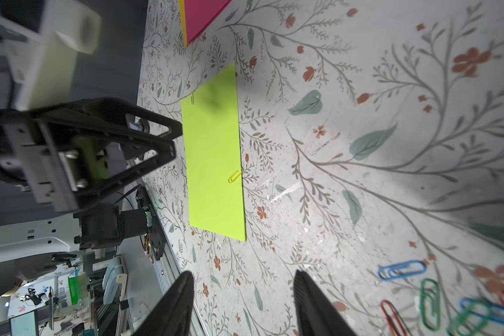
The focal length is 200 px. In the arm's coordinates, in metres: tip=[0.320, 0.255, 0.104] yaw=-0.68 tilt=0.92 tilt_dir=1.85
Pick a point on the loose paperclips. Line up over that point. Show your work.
Loose paperclips: at (468, 321)
Going straight down, the gripper lands at: (332, 238)
Offset right in the picture ≈ 0.074 m
Offset up in the picture ≈ -0.025 m
Picture right, in the arm's axes = (cos(yaw), sin(yaw)) = (cos(-0.68), sin(-0.68)) = (0.778, -0.629)
Picture up, in the arm's axes = (-sin(yaw), cos(yaw)) = (0.629, 0.778)
Move = offset right × picture right + offset up × picture up = 0.074 × (0.778, -0.629) + (-0.025) × (0.629, 0.778) = (0.042, -0.066) m
Target = tip + move = (0.320, 0.255) + (0.042, -0.066) = (0.362, 0.189) m
Length of the move = √(0.042² + (-0.066)²) = 0.078 m
Lined up already (within 0.02 m)? 0.078 ≥ 0.02, so no
